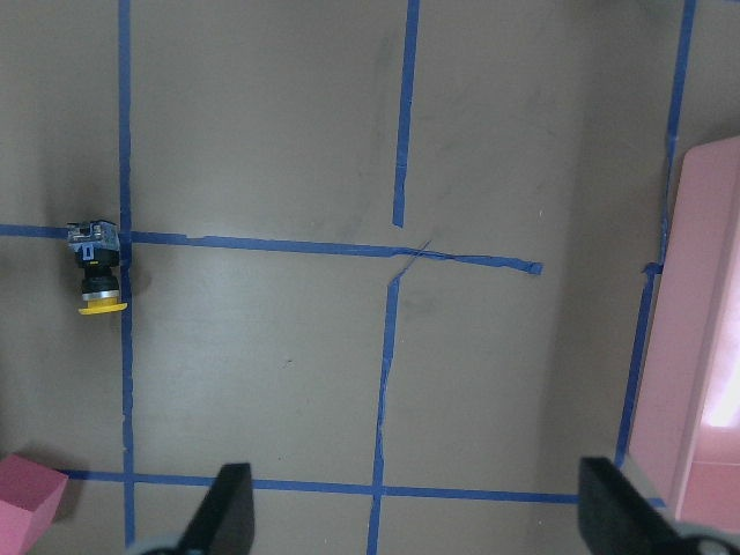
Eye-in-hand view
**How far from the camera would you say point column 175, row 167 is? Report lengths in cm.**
About 47.4 centimeters from the camera.

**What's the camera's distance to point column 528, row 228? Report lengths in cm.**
It's about 48.9 centimeters away.

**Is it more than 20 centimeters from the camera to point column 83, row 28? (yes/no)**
Yes

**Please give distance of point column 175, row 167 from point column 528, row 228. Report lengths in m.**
I'd say 0.321 meters.

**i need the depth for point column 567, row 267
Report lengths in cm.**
Point column 567, row 267 sits about 49.6 centimeters away.

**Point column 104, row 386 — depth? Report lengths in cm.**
Point column 104, row 386 sits about 51.0 centimeters away.

